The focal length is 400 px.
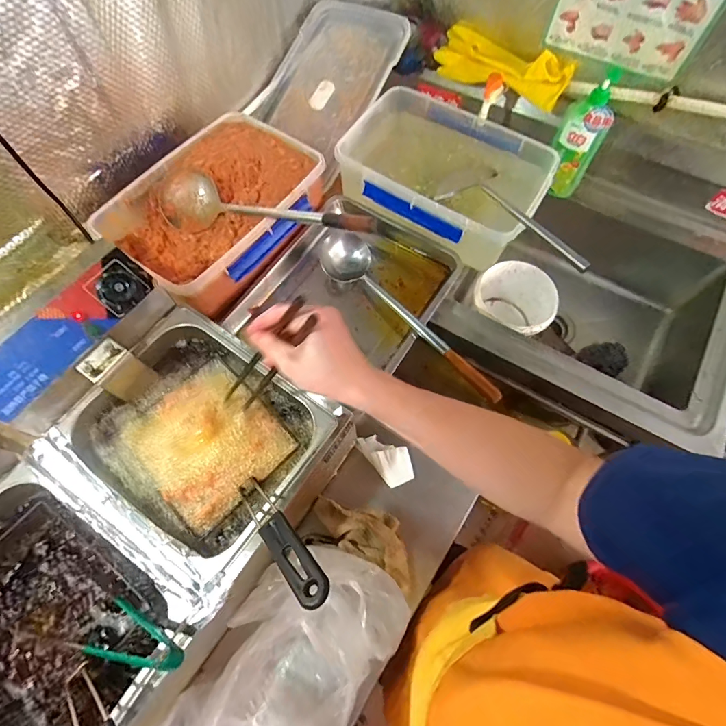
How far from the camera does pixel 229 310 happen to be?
801 mm

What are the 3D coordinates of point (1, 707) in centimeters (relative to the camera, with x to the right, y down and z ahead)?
(-41.9, 39.9, 46.9)

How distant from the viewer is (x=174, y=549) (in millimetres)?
500

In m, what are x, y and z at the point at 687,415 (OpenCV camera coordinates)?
(0.592, 0.095, 0.737)

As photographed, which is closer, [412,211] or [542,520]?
[542,520]

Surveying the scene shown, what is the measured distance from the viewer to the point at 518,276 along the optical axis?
39.49 inches

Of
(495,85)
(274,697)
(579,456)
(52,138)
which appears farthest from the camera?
(495,85)

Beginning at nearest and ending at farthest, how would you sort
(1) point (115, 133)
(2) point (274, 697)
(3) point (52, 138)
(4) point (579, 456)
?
(4) point (579, 456)
(2) point (274, 697)
(3) point (52, 138)
(1) point (115, 133)

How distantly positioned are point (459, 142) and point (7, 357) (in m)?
0.907

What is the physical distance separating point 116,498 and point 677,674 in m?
0.576

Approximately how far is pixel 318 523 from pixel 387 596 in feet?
0.497

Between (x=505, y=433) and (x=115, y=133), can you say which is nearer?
(x=505, y=433)

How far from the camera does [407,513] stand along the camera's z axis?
0.699 meters

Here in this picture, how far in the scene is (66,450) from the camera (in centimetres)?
54.9

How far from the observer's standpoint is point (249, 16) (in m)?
0.820

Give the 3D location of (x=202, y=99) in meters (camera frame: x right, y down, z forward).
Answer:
(-0.340, -0.557, 0.855)

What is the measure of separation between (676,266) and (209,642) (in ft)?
3.880

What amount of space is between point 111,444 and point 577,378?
81.0 centimetres

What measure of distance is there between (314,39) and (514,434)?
992 mm

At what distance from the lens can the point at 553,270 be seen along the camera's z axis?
1.121 meters

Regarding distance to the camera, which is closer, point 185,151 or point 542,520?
point 542,520

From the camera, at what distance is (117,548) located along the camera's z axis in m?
0.508

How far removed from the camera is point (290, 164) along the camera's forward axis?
0.804 metres
